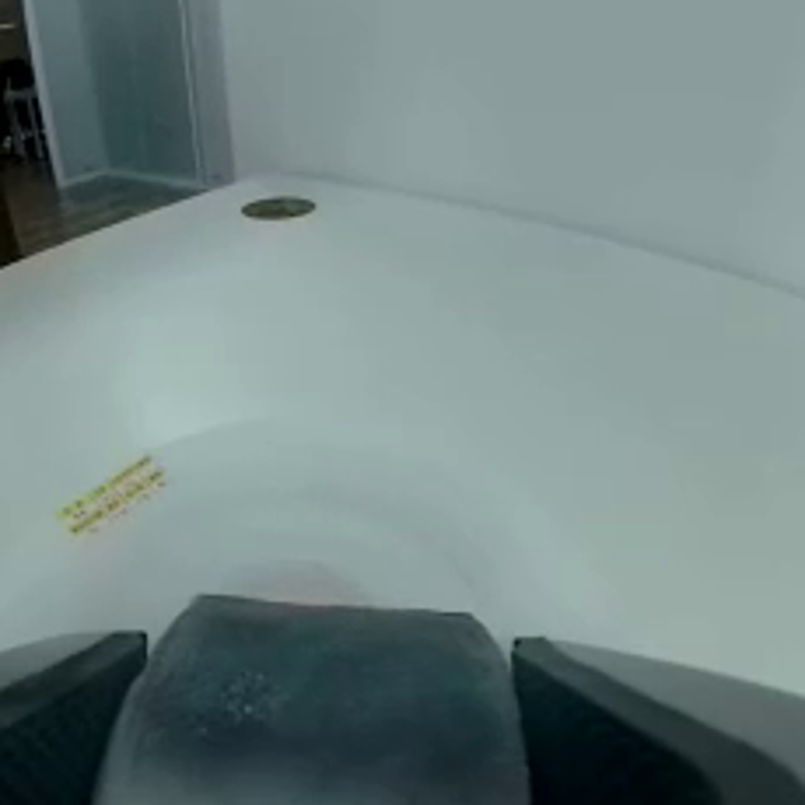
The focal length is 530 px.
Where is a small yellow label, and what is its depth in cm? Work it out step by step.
Position in the image: (113, 495)
Endpoints: (68, 528), (161, 466)
Size in pixels = √((161 − 68)² + (528 − 466)²) = 112 px
Physical size ≈ 3.9 cm
Distance = focal length × physical size ÷ size in pixels = 530 × 3.9 ÷ 112 = 18.5 cm
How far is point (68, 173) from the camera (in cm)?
426.0
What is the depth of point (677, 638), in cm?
12.7
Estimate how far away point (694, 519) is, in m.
0.161
